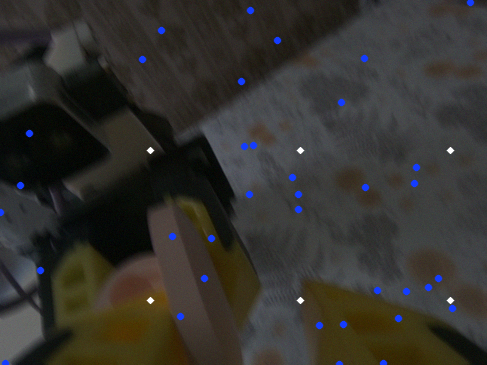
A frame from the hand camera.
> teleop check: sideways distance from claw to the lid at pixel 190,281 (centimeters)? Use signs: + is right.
-1.5
